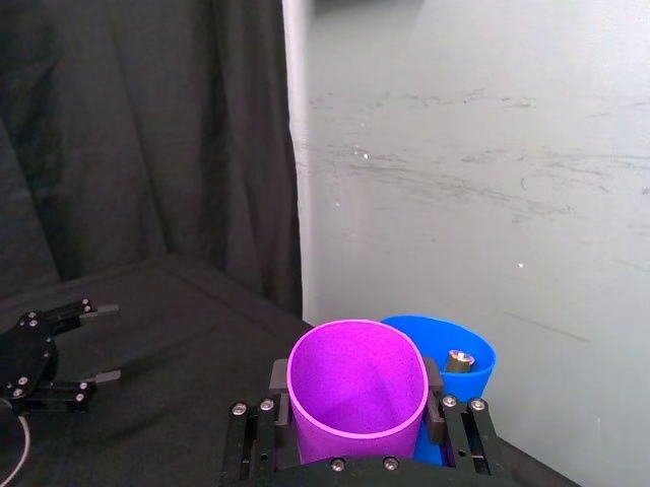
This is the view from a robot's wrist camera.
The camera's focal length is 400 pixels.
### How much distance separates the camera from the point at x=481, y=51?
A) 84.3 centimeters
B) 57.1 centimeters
B) 57.1 centimeters

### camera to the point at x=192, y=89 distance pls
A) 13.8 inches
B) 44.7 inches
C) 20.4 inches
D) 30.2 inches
D) 30.2 inches

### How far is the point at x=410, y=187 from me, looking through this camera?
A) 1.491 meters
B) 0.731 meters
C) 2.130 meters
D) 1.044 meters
B) 0.731 meters

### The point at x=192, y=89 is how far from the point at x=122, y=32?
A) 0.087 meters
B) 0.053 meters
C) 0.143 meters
C) 0.143 meters

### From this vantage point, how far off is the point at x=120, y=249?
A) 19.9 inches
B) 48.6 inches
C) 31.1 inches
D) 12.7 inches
C) 31.1 inches

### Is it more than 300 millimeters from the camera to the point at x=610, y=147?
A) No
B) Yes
B) Yes

